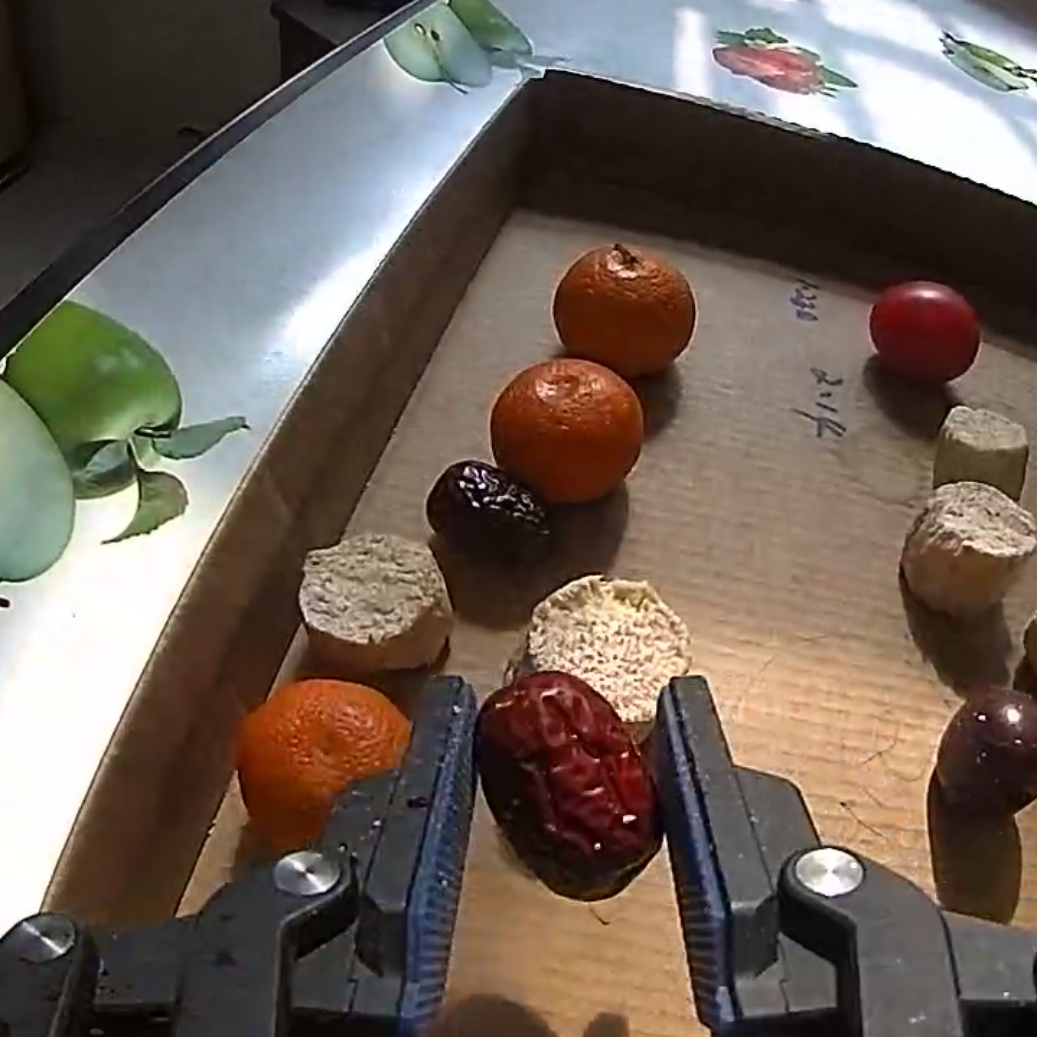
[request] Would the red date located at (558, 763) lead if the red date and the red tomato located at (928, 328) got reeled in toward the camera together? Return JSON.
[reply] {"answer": "yes"}
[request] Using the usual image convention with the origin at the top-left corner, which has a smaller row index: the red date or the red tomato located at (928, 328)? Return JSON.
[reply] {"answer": "the red tomato"}
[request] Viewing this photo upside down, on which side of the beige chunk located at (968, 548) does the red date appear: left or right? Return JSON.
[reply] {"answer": "right"}
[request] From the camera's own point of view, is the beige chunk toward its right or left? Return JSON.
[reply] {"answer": "right"}
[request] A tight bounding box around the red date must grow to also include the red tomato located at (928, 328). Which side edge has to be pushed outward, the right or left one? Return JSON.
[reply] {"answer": "right"}
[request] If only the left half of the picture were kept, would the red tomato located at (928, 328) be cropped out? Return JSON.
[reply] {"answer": "yes"}
